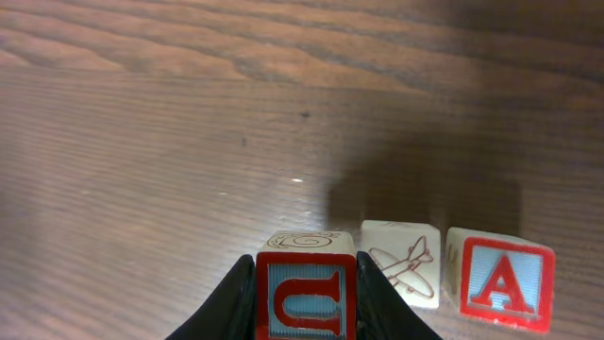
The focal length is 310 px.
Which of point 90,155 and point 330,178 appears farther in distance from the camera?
point 90,155

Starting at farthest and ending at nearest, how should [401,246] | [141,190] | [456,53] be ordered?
[141,190] > [456,53] > [401,246]

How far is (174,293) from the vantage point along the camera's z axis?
0.581 ft

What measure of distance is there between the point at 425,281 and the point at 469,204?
0.158 feet

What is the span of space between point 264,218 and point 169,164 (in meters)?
0.069

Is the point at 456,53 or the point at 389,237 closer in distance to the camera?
the point at 389,237

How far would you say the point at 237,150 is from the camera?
17.4 centimetres

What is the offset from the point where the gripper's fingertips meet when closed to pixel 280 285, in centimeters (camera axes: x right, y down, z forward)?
(-0.5, -0.4, -1.4)

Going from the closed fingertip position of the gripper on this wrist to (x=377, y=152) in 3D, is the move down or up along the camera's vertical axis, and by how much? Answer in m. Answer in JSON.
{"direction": "up", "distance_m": 0.043}

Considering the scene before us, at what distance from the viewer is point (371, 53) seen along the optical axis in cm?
16.0

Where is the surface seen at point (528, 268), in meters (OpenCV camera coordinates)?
(0.082, 0.036, 0.108)

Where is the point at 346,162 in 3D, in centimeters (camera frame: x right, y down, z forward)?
(2.5, -0.3, 15.8)

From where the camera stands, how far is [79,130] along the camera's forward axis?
20.5cm

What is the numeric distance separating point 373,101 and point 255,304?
0.115 m

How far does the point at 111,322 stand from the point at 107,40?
0.183 m

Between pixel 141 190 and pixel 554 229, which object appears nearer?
pixel 554 229

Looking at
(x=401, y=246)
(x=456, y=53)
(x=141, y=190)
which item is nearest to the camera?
(x=401, y=246)

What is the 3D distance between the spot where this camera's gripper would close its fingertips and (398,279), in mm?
47

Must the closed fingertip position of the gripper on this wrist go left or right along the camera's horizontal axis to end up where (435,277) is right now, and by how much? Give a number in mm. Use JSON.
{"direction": "right", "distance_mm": 52}

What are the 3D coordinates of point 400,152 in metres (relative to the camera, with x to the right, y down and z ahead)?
(0.050, -0.008, 0.152)

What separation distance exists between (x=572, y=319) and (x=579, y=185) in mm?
57

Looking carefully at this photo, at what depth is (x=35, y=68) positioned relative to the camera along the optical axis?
220 mm

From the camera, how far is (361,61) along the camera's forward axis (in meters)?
0.161

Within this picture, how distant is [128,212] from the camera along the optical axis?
19.0 cm

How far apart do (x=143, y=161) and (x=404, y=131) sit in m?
0.154

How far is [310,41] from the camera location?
16.9 cm

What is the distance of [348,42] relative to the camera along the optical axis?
16.3 cm
